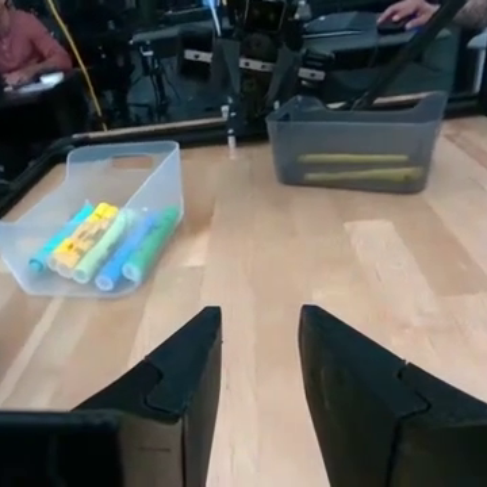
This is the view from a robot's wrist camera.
the yellow marker at (376, 175) distance along gripper axis	40.4 centimeters
the blue marker at (108, 275) forward offset from the jaw tips along the gripper's axis	26.0 centimeters
left/right shift for the blue marker at (108, 275)	11.2 centimeters left
